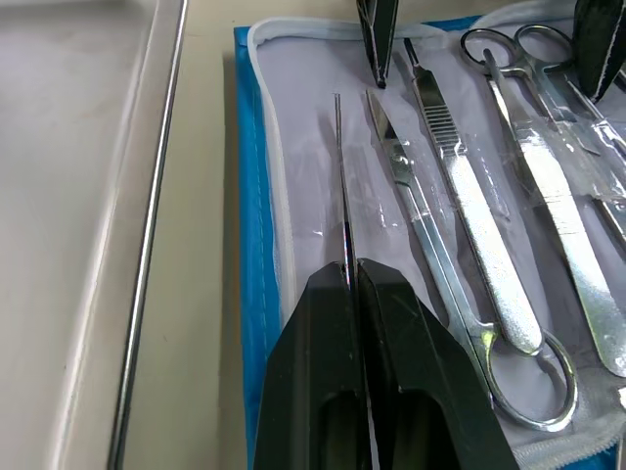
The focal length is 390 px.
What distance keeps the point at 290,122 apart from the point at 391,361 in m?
0.102

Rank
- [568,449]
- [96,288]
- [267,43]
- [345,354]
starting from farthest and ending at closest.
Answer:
[267,43] → [96,288] → [568,449] → [345,354]

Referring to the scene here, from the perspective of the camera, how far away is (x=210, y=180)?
139 millimetres

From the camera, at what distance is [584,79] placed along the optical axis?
0.450 feet

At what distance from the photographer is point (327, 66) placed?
0.499 ft

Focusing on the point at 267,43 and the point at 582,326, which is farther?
the point at 267,43

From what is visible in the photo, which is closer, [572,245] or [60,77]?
[572,245]

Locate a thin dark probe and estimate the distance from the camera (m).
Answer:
[340,186], 0.125 m

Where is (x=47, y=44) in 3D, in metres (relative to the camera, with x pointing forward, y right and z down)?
(0.190, -0.132, -0.094)

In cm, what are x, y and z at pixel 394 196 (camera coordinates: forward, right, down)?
(12.2, 2.6, -1.2)

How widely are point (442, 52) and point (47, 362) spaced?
176mm

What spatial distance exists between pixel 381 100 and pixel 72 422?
141mm

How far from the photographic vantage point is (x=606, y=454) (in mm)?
86

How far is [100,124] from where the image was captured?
15.9cm

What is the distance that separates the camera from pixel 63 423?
10.4 cm

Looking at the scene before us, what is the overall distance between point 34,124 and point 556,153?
0.204 m

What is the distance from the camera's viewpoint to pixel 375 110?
140mm

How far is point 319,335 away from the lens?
6.5cm
